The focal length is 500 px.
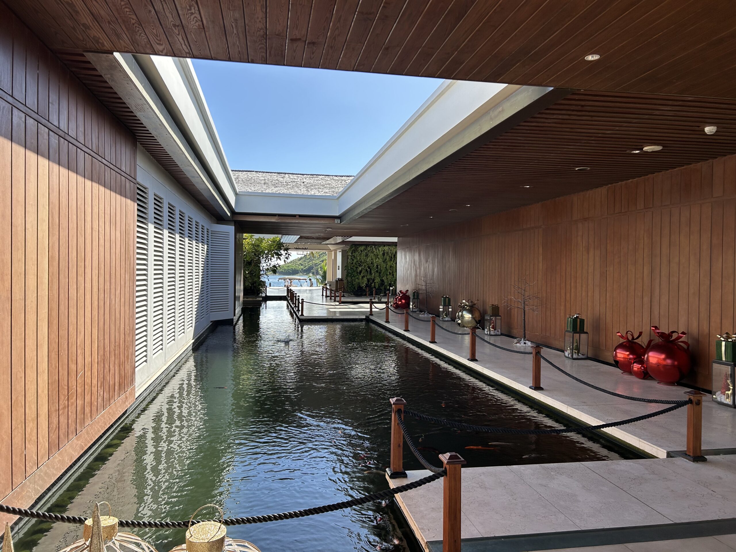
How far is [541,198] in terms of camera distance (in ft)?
35.3

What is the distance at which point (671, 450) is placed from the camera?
4.71 metres

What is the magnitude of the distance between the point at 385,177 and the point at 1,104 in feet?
26.7

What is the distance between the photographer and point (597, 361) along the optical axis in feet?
30.1

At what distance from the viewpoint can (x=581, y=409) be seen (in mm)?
5961

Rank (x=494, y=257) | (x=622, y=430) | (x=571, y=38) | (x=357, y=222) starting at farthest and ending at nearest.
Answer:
(x=357, y=222), (x=494, y=257), (x=622, y=430), (x=571, y=38)

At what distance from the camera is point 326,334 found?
45.9ft

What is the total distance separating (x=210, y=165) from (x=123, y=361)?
4.86 m

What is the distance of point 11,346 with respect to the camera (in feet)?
11.0

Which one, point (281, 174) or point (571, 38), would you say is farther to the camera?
point (281, 174)

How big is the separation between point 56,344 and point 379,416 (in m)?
3.65

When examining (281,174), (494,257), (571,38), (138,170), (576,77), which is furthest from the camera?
(281,174)

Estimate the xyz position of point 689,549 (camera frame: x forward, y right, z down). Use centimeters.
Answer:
(310, 200, 170)

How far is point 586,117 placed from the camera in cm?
515

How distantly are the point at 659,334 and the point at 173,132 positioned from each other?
7315 millimetres

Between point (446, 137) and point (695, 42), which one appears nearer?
point (695, 42)

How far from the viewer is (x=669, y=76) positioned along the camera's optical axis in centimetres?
392

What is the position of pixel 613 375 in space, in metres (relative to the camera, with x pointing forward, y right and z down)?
(7.89, 3.89, 1.57)

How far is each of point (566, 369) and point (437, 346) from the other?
312cm

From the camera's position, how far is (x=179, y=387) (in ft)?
25.4

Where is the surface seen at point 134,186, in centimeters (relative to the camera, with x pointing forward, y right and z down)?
(655, -306, -117)

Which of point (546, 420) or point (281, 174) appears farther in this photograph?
point (281, 174)

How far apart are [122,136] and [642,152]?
6.56m
